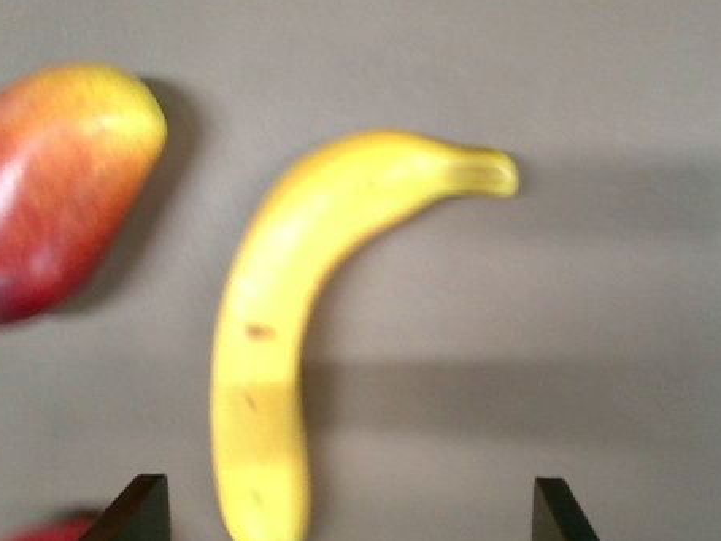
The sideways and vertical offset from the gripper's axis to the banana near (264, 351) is 3.6 centimeters to the left and 3.0 centimeters up.
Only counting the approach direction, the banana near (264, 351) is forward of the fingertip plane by 6.5 centimeters.
